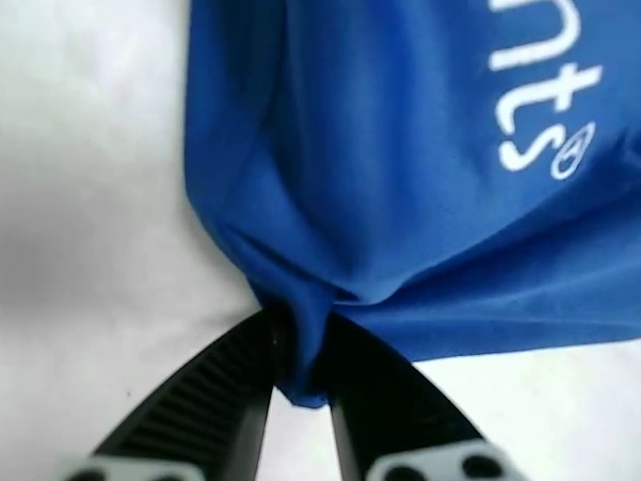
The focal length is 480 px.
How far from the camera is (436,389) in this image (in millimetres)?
96

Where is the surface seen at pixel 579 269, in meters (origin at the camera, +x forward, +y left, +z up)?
(0.115, -0.062, -0.007)

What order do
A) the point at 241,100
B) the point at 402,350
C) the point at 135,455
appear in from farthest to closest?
1. the point at 402,350
2. the point at 241,100
3. the point at 135,455

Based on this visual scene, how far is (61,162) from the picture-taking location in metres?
0.104

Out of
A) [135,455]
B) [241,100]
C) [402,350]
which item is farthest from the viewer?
[402,350]

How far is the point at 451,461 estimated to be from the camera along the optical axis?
0.075 m

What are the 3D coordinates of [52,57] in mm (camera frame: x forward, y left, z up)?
(94, 52, 35)

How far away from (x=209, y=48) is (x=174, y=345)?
74 mm

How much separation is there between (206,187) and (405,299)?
0.183ft

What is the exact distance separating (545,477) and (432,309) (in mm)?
85

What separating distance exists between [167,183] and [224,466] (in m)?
0.059

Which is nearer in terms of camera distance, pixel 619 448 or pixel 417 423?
pixel 417 423

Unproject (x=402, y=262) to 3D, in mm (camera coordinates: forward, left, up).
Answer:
(107, -18, -5)

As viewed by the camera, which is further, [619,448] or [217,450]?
[619,448]

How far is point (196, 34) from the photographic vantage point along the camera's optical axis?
3.67 inches

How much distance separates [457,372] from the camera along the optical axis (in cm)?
13.5

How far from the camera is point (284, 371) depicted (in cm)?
12.4

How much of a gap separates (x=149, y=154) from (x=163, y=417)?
54 mm

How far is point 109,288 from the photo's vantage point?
11.8cm

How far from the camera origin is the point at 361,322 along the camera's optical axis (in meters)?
0.123

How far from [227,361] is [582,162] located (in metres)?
0.091

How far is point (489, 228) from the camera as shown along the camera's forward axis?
107 mm

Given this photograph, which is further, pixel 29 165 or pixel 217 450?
pixel 29 165
